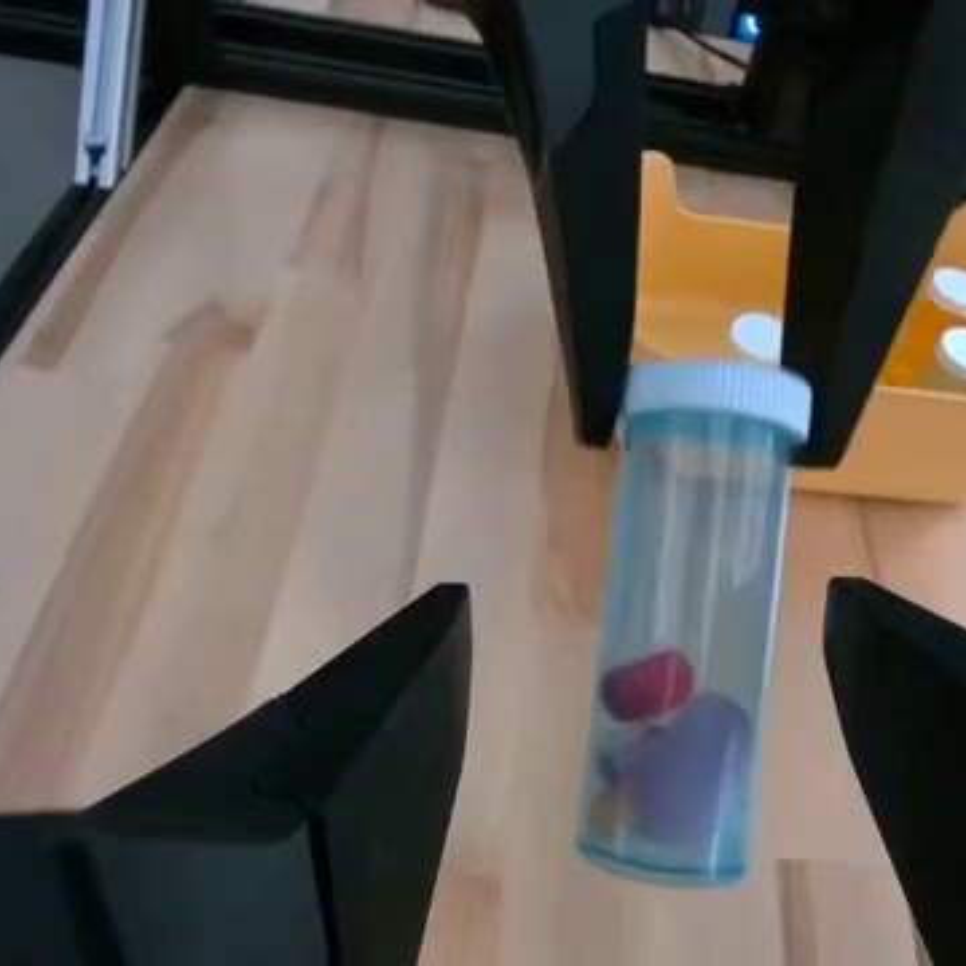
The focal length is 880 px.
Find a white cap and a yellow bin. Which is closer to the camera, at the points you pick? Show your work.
White cap: at (731, 387), depth ≈ 10.0 cm
Yellow bin: at (940, 441), depth ≈ 33.7 cm
Depths: 10.0 < 33.7
Closer to the camera: white cap
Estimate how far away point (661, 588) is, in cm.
10.2
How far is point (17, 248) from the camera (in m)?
0.401
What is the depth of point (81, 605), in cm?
29.8
